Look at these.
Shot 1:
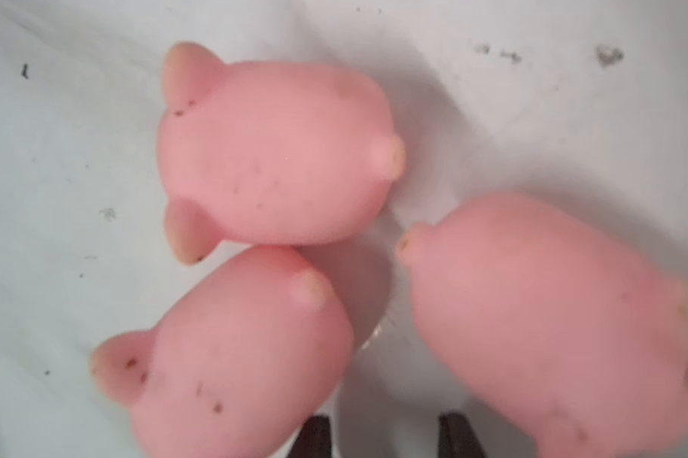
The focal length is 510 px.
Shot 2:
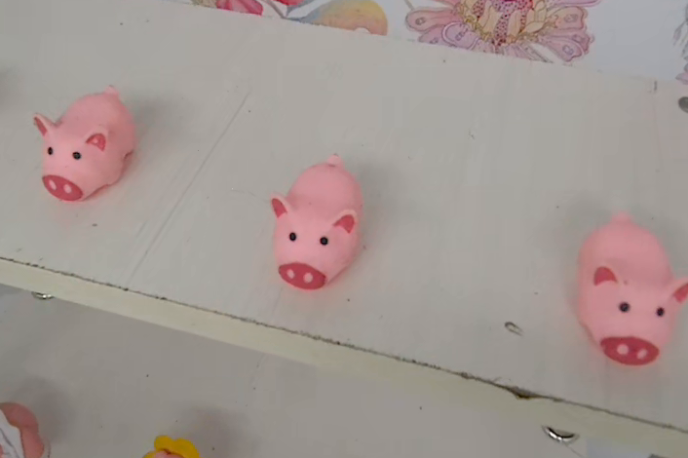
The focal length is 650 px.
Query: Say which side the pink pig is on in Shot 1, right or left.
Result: left
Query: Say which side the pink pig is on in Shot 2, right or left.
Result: right
